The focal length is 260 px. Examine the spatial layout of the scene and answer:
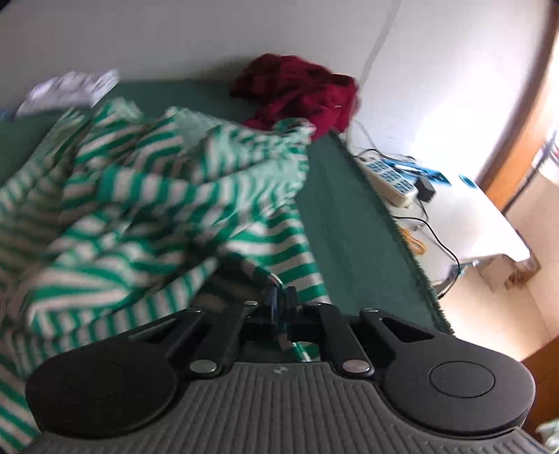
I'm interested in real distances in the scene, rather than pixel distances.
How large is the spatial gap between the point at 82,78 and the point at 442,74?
1.201 m

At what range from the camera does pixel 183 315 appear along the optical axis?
83 mm

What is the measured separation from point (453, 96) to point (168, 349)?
3.861ft

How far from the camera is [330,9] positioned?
0.533 metres

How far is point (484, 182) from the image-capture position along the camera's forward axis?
116.2cm

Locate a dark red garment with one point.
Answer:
(297,91)

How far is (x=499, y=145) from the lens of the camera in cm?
100.3

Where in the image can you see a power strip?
(391, 178)

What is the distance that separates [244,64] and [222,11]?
0.172 meters

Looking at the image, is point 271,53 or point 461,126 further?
point 461,126

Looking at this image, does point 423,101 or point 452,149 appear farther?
point 452,149

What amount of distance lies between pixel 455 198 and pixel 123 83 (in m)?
1.182

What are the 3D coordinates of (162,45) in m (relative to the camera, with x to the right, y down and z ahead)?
(-0.317, -0.485, 0.506)

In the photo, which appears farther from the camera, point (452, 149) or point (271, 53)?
point (452, 149)

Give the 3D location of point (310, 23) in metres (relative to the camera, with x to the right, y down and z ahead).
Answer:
(0.079, -0.572, 0.557)

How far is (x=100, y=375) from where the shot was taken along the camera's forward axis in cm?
4.5

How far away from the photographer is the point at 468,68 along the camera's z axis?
0.705 m

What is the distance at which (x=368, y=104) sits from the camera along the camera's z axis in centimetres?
76.3

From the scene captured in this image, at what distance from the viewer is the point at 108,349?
0.182ft
